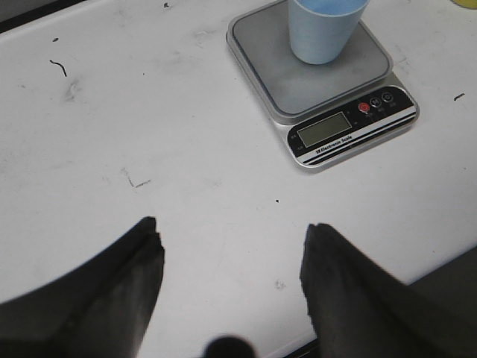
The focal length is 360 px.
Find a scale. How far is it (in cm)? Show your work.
Pixel: (333, 110)
Edges: (265, 105), (378, 42)
Size in the image = sqrt((378 - 265)^2 + (105 - 42)^2) = 129 px
Physical size ≈ 14.5 cm
Depth = focal length * physical size / size in the image = 360 * 14.5 / 129 = 40.5 cm
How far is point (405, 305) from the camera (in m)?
0.073
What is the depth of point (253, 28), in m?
0.415
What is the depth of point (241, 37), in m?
0.412
